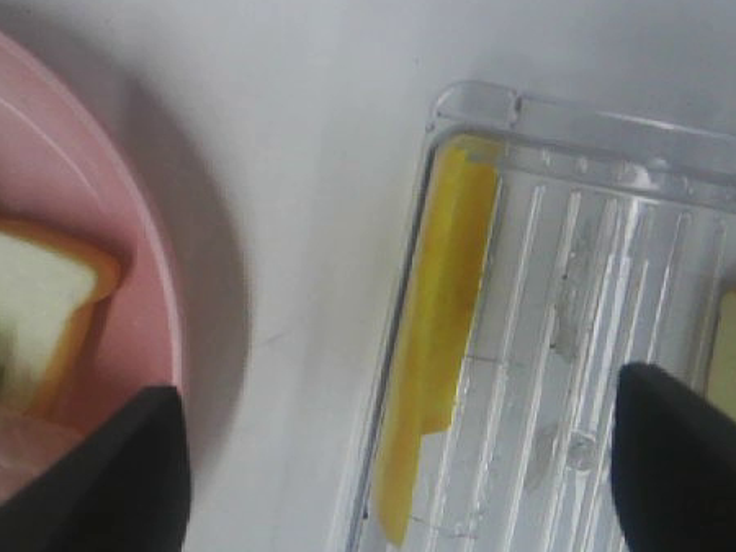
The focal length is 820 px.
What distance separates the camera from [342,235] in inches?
9.60

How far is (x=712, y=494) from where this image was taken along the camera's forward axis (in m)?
0.090

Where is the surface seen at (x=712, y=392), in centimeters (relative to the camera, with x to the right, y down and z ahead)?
(9.8, 3.3, 23.5)

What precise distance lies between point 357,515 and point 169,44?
151mm

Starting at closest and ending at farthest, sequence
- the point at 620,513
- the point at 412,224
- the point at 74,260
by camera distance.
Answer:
the point at 620,513
the point at 74,260
the point at 412,224

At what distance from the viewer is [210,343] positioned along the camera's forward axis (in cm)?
24.7

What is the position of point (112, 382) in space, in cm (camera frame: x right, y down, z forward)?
(-7.4, 3.1, 24.1)

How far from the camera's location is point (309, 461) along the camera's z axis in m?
0.251

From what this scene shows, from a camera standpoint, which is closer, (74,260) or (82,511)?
(82,511)

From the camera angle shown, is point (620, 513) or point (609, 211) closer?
point (620, 513)

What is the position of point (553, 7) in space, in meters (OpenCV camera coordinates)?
(0.055, -0.080, 0.237)

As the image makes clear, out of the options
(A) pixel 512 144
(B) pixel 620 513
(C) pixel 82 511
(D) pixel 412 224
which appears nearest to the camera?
(C) pixel 82 511

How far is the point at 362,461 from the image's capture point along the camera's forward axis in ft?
0.823

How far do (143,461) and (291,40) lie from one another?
0.162 meters

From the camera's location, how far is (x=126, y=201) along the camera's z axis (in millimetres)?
229

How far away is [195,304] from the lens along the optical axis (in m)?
0.246

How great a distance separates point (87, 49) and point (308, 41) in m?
0.064

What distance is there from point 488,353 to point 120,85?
0.135 m

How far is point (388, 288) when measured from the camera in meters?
0.246

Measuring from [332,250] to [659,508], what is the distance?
0.152m

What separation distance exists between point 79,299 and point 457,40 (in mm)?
129

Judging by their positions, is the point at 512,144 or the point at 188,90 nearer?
the point at 512,144

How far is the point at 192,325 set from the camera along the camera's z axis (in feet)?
0.810
